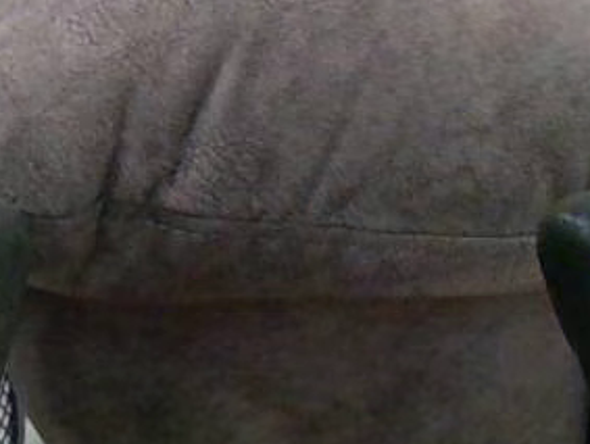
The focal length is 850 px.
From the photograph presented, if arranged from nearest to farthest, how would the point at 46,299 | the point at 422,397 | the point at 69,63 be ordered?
the point at 69,63, the point at 46,299, the point at 422,397

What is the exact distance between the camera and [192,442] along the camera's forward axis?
0.328 metres

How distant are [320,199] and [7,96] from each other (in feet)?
0.289

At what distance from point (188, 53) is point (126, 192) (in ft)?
0.133

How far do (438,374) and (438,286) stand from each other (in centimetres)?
8.3

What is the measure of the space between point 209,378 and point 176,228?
0.094 m

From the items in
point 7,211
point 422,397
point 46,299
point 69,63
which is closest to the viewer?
point 7,211

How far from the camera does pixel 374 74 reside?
22.5 cm

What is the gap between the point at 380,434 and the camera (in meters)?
0.342

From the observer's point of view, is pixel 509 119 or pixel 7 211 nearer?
pixel 7 211

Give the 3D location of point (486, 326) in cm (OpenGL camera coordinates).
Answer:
(7.0, -3.8, -31.7)

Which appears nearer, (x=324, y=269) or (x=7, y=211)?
(x=7, y=211)

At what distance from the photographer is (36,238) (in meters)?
0.224

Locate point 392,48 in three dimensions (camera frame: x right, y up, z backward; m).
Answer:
(0.026, 0.047, -0.227)

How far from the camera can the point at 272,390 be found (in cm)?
31.6

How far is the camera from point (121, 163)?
0.216m

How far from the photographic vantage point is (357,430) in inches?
13.33

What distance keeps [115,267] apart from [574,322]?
15.7 centimetres

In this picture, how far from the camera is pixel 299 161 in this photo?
0.733ft

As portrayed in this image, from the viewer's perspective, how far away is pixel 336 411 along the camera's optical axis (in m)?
0.330

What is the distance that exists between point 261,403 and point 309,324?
4.2cm

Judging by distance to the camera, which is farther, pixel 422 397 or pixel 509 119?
pixel 422 397

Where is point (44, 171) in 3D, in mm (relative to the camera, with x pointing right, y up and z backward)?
(-66, 13, -215)
